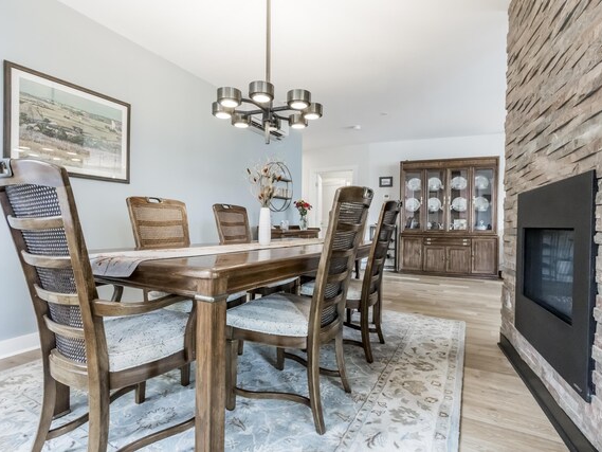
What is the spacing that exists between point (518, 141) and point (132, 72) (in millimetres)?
3161

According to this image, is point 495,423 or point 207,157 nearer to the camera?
point 495,423

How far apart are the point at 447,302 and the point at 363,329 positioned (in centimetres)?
211

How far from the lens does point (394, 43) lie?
9.55 ft

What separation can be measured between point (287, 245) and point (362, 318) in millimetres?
680

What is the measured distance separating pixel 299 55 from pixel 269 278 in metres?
2.60

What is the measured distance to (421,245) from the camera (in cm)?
571

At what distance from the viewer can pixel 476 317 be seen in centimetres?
316

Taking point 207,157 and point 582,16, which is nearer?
point 582,16

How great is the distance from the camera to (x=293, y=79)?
12.1ft

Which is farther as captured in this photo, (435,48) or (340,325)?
(435,48)

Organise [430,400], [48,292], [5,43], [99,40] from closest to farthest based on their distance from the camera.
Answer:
[48,292] → [430,400] → [5,43] → [99,40]

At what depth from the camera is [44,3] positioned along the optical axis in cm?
238

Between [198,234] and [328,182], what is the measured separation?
173 inches

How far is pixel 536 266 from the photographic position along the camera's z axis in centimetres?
190

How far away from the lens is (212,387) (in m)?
1.05

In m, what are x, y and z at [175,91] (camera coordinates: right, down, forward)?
(-1.27, -1.36, 3.39)

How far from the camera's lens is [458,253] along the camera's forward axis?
546 cm

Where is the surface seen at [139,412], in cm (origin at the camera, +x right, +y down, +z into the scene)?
(-75, 86, 156)

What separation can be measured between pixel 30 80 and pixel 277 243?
79.1 inches

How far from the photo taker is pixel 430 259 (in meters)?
5.63

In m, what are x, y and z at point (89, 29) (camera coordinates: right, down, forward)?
(-1.66, -1.55, 2.65)

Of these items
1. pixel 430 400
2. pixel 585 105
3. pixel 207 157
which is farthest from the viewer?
pixel 207 157
